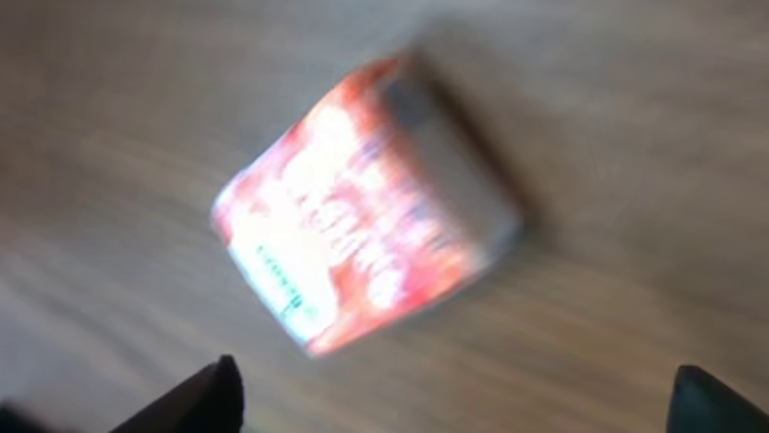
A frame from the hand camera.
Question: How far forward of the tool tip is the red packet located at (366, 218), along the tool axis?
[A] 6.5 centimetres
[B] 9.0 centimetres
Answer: [A] 6.5 centimetres

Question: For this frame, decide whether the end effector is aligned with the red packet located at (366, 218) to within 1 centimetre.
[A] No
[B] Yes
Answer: [A] No

